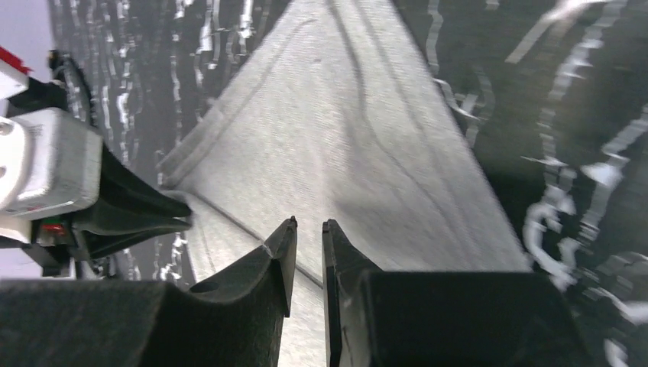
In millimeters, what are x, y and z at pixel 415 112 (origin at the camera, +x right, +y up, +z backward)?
(41, 34, -151)

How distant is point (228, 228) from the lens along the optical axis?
0.27 metres

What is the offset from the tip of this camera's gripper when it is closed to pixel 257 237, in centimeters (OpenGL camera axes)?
(-4.2, -2.0, -9.6)

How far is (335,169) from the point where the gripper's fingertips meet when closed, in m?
0.05

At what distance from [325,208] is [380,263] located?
0.147 ft

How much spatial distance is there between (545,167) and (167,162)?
294 mm

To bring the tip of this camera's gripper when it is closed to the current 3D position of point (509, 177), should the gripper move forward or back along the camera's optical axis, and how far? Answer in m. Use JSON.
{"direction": "back", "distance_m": 0.019}

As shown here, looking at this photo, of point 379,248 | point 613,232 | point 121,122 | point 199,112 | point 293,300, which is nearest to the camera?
point 613,232

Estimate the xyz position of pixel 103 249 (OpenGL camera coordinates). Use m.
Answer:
(-0.172, -0.049, -0.255)

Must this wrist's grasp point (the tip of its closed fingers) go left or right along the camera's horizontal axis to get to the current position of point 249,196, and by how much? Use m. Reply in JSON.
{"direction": "left", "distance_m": 0.047}

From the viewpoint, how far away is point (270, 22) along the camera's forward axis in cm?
19.9

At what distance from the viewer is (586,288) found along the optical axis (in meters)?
0.12

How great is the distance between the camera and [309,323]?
21.9cm

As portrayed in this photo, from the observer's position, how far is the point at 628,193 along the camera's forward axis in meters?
0.11

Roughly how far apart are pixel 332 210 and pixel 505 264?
0.303ft

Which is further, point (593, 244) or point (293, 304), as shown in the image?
point (293, 304)

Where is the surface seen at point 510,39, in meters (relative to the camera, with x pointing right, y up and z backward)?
(0.069, 0.055, -0.122)

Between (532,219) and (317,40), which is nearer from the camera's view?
(532,219)

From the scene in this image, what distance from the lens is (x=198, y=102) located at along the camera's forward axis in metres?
0.27

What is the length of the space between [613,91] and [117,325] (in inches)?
5.62

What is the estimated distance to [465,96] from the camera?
0.444 feet

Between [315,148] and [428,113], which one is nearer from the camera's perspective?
[428,113]

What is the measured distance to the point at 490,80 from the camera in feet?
0.42

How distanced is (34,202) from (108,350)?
5.83 inches

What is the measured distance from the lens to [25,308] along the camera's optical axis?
3.1cm

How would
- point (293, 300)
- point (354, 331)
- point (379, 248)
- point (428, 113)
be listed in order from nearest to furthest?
point (354, 331)
point (428, 113)
point (379, 248)
point (293, 300)

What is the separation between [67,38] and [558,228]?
1.952 ft
